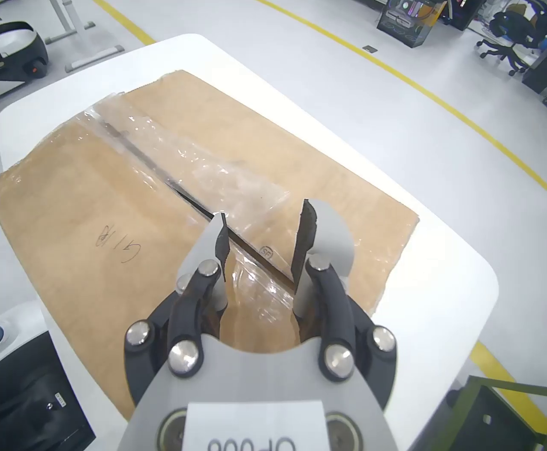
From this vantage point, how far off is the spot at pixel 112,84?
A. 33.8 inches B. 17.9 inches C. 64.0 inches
B

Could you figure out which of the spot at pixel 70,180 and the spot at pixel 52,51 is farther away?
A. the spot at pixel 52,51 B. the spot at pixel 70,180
A

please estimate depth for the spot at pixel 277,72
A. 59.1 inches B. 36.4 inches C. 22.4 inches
A

